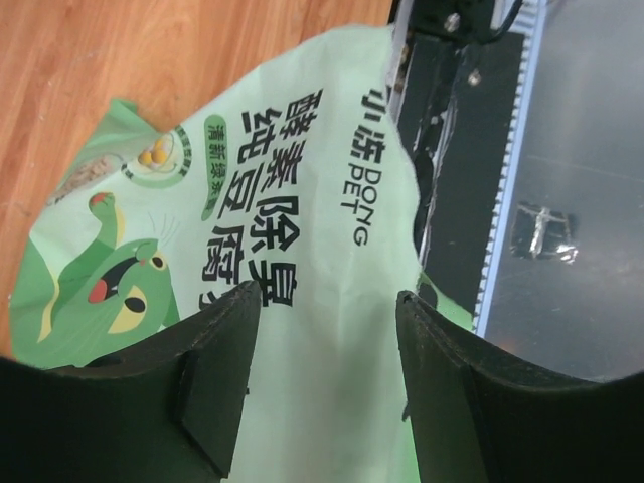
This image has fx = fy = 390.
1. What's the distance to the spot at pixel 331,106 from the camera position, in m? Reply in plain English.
The camera sees the spot at pixel 331,106 at a depth of 0.169 m.
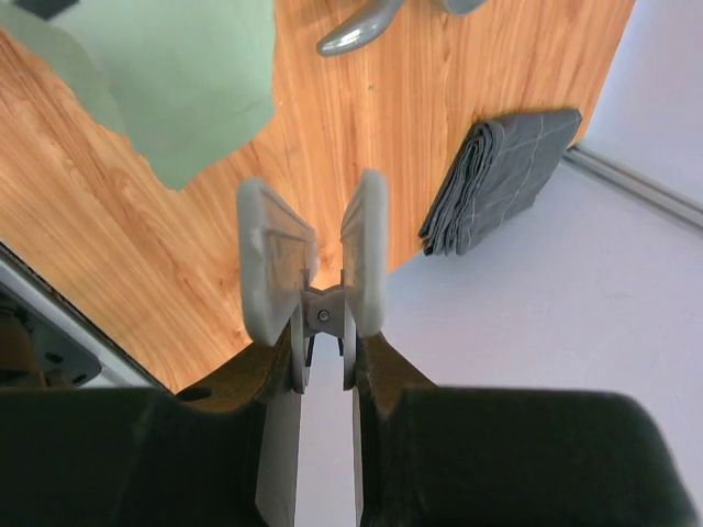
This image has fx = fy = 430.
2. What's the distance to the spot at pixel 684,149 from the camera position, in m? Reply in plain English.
The camera sees the spot at pixel 684,149 at a depth of 0.601 m.
